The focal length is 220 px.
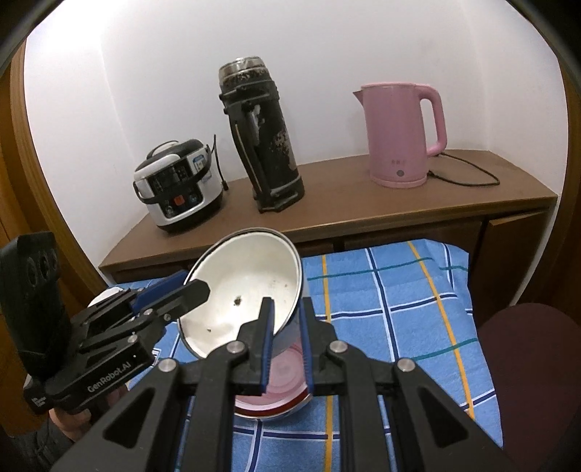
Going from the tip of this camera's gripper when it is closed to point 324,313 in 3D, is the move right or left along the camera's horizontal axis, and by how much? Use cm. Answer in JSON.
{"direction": "right", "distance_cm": 5.3}

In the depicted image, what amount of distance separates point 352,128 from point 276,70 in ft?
0.977

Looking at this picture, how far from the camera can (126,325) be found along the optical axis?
0.348ft

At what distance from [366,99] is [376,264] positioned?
33.1 centimetres

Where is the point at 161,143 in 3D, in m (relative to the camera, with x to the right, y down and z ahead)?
(-0.454, -0.389, 0.668)

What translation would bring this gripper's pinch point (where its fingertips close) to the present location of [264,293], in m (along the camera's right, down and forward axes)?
(-0.017, 0.001, 0.052)

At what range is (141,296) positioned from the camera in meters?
0.149

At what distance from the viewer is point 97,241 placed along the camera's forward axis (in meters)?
0.535

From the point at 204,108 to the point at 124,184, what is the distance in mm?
416

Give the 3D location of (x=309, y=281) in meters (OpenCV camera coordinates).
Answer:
(0.040, 0.052, 0.344)

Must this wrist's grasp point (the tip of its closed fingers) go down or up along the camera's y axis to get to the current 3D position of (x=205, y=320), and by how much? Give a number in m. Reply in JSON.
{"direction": "down", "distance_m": 0.022}

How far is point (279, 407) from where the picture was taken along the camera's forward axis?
15.0 centimetres

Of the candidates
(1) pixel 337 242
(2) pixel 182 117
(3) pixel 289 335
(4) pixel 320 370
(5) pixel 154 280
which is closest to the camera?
(4) pixel 320 370

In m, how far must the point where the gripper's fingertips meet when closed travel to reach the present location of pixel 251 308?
0.063

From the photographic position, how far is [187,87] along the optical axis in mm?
543

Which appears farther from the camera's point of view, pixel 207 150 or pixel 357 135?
pixel 357 135

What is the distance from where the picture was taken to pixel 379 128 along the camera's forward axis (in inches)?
14.79

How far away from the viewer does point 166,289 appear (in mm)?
163

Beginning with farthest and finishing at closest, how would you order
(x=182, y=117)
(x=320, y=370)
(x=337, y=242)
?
(x=182, y=117) → (x=337, y=242) → (x=320, y=370)

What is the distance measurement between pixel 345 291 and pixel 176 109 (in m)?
0.762

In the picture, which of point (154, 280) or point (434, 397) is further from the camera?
point (154, 280)

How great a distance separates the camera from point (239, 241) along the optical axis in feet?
0.599

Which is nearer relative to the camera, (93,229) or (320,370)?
(320,370)

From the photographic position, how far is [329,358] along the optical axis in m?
0.075

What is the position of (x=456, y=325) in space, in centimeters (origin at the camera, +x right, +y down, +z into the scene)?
(21.9, 9.8, 20.5)

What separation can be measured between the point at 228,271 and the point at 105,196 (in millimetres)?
713

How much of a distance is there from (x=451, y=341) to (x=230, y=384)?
10.42 inches
